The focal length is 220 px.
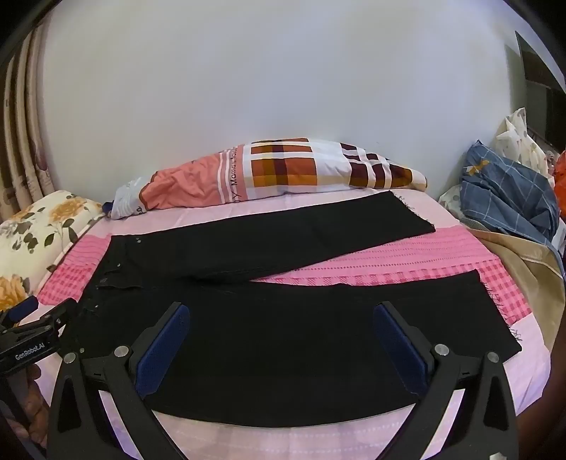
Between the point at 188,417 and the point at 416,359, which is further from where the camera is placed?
the point at 188,417

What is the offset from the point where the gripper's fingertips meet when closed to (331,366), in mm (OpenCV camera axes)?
(56, 104, 82)

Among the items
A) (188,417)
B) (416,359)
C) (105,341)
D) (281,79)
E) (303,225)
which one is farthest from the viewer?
(281,79)

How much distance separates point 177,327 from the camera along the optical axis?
0.305 feet

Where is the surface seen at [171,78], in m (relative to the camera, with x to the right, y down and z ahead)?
(-0.351, -0.519, 0.488)

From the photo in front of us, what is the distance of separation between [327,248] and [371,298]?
13.3 centimetres

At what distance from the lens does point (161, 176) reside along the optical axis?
64.5 cm

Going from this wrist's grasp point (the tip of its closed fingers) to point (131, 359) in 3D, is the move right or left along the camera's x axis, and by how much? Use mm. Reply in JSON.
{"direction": "left", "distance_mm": 58}

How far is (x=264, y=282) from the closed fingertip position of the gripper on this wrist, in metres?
0.203

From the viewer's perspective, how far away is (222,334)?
0.828ft

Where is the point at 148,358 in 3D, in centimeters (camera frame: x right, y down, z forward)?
(-5.1, 4.5, 6.3)

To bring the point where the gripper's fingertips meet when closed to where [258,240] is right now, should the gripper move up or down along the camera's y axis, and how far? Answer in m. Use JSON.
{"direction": "up", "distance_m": 0.037}

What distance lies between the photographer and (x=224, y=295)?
304 millimetres

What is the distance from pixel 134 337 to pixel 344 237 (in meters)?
0.400

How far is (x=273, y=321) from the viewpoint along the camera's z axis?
26.7 centimetres

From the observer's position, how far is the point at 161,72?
0.467 metres

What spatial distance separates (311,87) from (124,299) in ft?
2.334

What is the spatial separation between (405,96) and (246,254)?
0.721m

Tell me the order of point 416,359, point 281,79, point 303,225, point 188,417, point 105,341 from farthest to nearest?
point 281,79, point 303,225, point 105,341, point 188,417, point 416,359

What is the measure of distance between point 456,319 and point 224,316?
0.333 metres

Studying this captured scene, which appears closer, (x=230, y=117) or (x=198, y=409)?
(x=198, y=409)

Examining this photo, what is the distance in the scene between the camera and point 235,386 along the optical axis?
0.198 meters

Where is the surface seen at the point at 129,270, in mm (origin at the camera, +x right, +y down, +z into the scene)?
(-300, 59, 354)

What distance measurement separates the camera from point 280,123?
0.607 m

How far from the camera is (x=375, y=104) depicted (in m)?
0.560

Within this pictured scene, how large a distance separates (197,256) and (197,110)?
0.488 m

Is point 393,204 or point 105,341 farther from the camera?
point 393,204
